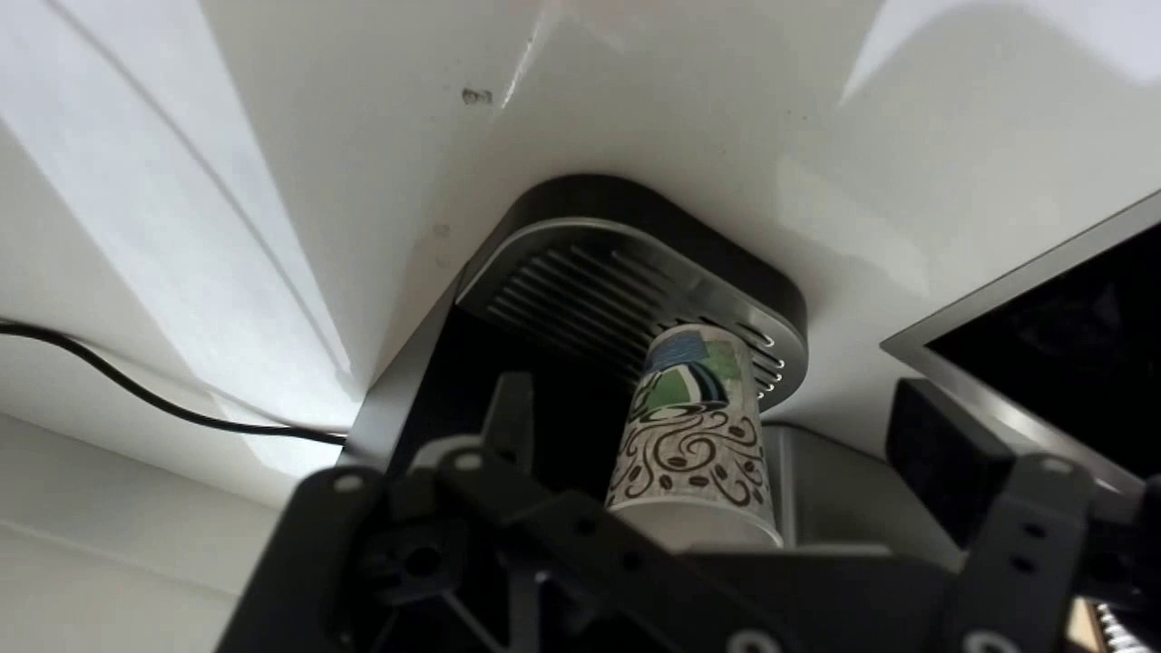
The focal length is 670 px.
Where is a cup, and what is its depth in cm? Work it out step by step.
Location: (694, 453)
Opposite edges: (617, 455), (760, 431)
Size in pixels = sqrt((760 - 617)^2 + (455 - 431)^2) = 145 px
Real size: about 7.1 cm
Distance = focal length * real size / size in pixels = 670 * 7.1 / 145 = 32.8 cm
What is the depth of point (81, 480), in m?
0.734
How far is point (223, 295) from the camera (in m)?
0.492
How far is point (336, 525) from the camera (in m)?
0.097
